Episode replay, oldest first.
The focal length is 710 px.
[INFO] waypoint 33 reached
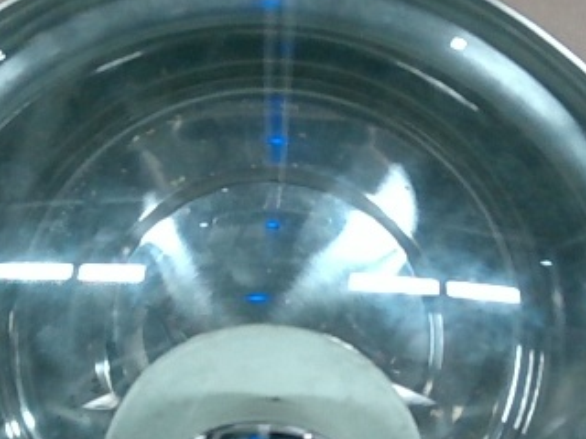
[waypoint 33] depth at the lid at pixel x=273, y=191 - 206 millimetres
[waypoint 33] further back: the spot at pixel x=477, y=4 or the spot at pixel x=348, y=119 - the spot at pixel x=348, y=119
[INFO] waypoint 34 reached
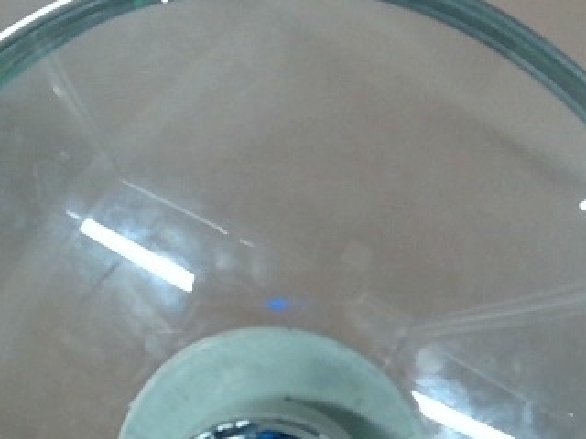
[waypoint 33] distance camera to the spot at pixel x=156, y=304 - 210 millimetres
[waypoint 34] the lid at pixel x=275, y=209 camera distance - 332 millimetres
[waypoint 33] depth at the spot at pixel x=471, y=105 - 182 millimetres
